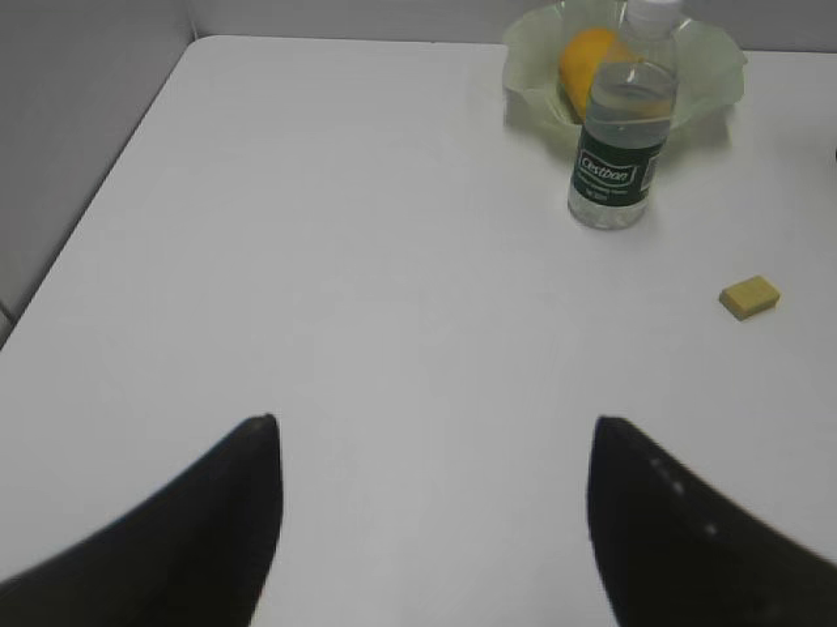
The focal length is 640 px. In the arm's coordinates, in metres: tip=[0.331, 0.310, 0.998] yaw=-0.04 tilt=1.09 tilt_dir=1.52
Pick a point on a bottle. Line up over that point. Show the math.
Bottle: at (625, 127)
Going straight down, the gripper lands: below the image
Offset right in the image ~ 0.135 m
Offset up in the image ~ 0.311 m
Image right, in the arm's axes = (cos(yaw), sin(yaw)) = (cos(-0.04), sin(-0.04)) = (0.999, -0.040)
Image up, in the arm's axes = (-sin(yaw), cos(yaw)) = (0.040, 0.999)
Move = offset right * image right + offset up * image up = 0.135 * (0.999, -0.040) + 0.311 * (0.040, 0.999) = (0.147, 0.305) m
Target = tip + move = (0.331, 0.310) + (0.147, 0.305) = (0.478, 0.615) m
Length of the move = sqrt(0.147**2 + 0.305**2) = 0.339 m
Lined up to begin with (within 0.02 m)? 0.339 >= 0.02, so no
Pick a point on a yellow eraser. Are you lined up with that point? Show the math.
Yellow eraser: at (753, 294)
Going straight down, the gripper lands: below the image
Offset right in the image ~ 0.225 m
Offset up in the image ~ 0.231 m
Image right, in the arm's axes = (cos(yaw), sin(yaw)) = (cos(-0.04), sin(-0.04)) = (0.999, -0.040)
Image up, in the arm's axes = (-sin(yaw), cos(yaw)) = (0.040, 0.999)
Move = offset right * image right + offset up * image up = 0.225 * (0.999, -0.040) + 0.231 * (0.040, 0.999) = (0.234, 0.222) m
Target = tip + move = (0.331, 0.310) + (0.234, 0.222) = (0.565, 0.532) m
Length of the move = sqrt(0.234**2 + 0.222**2) = 0.323 m
Lined up (within 0.02 m)? 0.323 >= 0.02, so no
